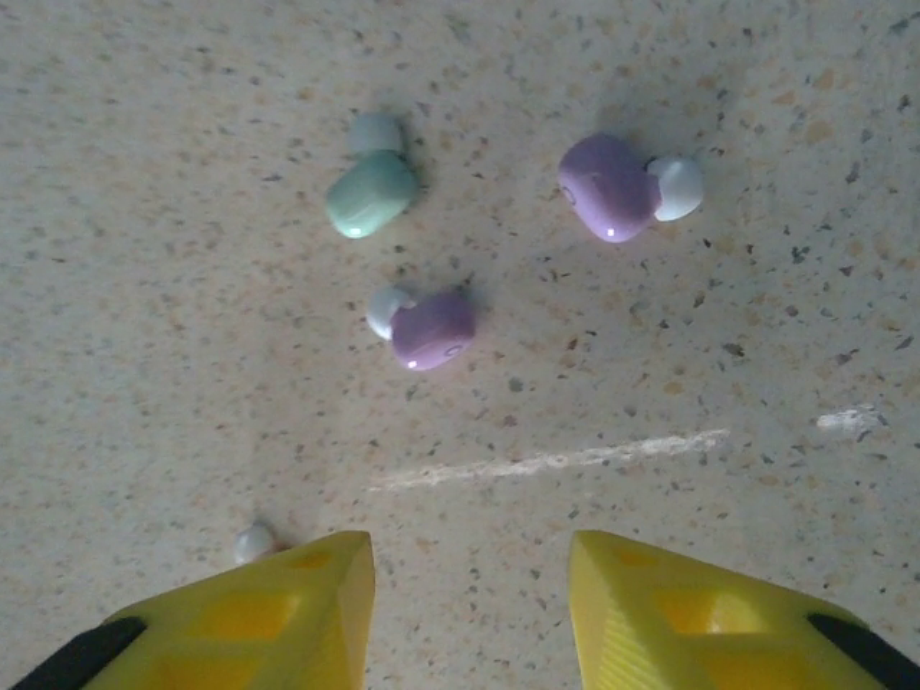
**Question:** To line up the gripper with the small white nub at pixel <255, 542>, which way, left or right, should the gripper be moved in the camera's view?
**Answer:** Left.

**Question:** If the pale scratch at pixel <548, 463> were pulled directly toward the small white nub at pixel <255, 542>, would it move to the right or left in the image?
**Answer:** Left.

